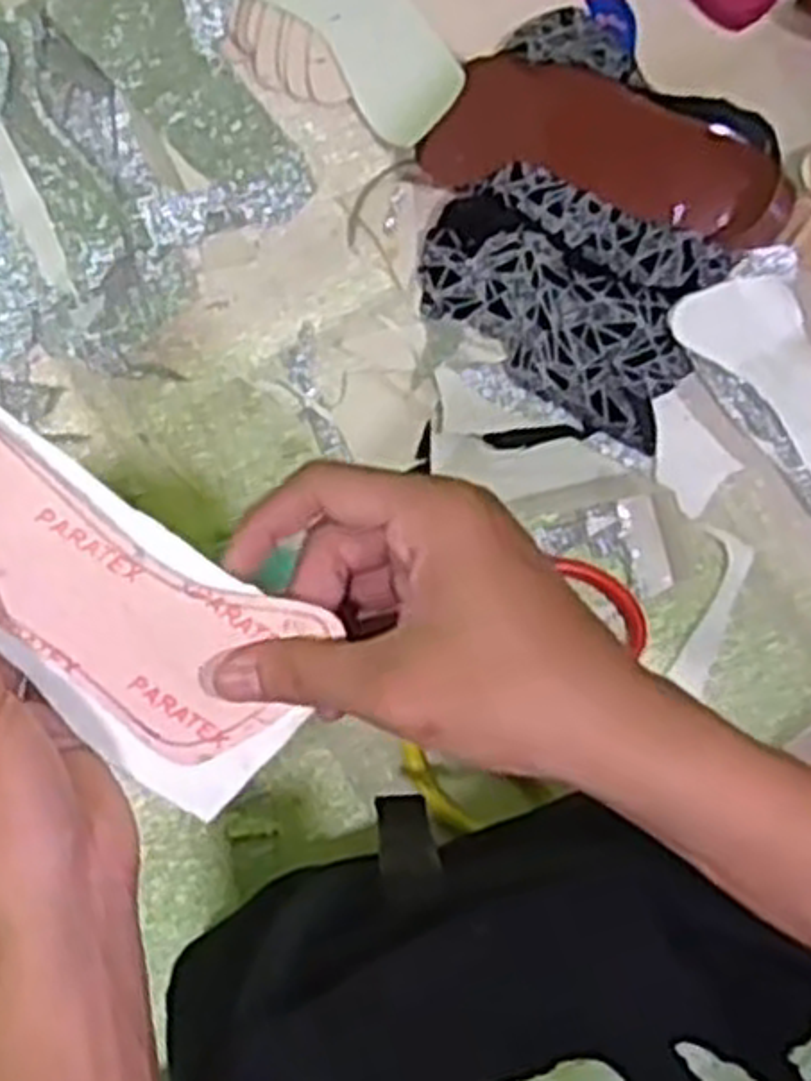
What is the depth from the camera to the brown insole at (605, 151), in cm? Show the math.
Opposite edges: (431, 130), (794, 205)
Real size across the line of sight ≈ 20.5 cm
Size in the image = sqrt((794 - 431)^2 + (205 - 130)^2) = 371 px
Focal length ≈ 1270 px
Distance = focal length * real size / size in the image = 1270 * 20.5 / 371 = 70.2 cm
